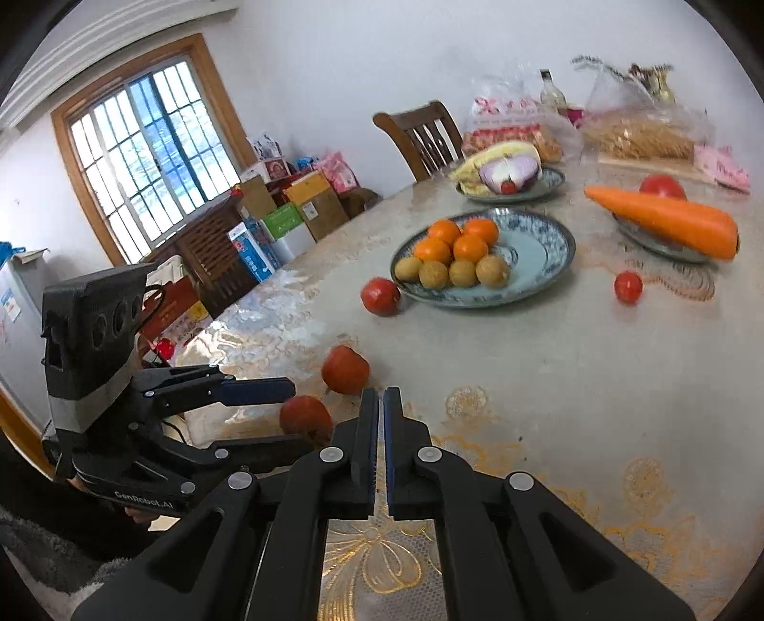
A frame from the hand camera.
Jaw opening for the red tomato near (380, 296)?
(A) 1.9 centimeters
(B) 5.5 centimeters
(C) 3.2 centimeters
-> C
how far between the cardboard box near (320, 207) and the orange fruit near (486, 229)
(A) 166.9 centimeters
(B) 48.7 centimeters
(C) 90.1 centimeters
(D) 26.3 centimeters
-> A
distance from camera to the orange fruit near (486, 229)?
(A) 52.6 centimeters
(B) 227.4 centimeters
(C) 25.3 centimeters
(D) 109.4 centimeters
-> C
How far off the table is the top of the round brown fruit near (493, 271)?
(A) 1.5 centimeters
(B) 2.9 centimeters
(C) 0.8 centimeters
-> B
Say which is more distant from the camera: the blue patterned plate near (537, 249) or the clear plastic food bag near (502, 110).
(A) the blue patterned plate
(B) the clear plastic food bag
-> B
